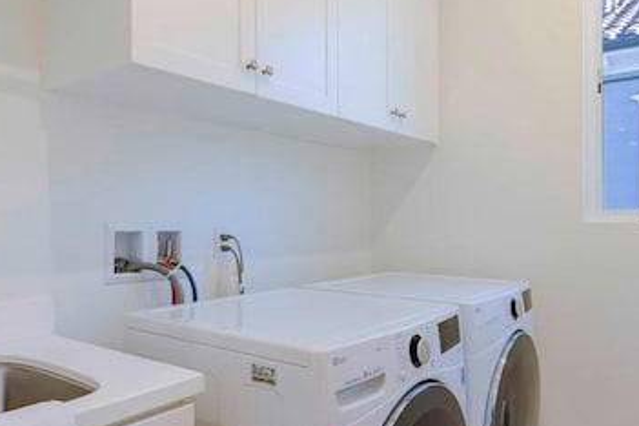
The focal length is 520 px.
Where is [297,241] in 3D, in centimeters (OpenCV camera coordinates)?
(-9, 12, 220)

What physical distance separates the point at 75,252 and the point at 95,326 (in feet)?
0.74

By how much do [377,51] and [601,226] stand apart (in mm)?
1105

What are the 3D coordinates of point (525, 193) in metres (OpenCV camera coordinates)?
(0.87, -0.08, 2.19)

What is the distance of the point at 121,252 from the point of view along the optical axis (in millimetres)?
1585

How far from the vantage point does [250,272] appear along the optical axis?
6.46ft

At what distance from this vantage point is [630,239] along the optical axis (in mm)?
1963

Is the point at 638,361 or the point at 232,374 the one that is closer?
the point at 232,374

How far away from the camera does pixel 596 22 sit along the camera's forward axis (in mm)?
2112

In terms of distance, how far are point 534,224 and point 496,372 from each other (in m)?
0.82

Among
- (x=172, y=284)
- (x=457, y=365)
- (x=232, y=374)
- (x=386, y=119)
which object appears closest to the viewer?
(x=232, y=374)

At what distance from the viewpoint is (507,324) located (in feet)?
5.59

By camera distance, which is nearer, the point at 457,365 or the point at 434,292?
the point at 457,365

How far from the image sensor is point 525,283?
6.82 ft

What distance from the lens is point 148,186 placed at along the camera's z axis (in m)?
1.65

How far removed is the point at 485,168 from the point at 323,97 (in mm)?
945

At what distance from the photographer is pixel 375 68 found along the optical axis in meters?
1.98

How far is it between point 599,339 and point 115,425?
6.08 ft

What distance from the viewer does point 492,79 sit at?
2295 mm

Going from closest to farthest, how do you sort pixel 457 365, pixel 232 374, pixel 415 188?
pixel 232 374 → pixel 457 365 → pixel 415 188

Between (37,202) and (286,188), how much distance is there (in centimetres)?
98

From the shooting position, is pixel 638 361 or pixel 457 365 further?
pixel 638 361

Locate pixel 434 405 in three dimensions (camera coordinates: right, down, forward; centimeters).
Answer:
(28, 47, 126)
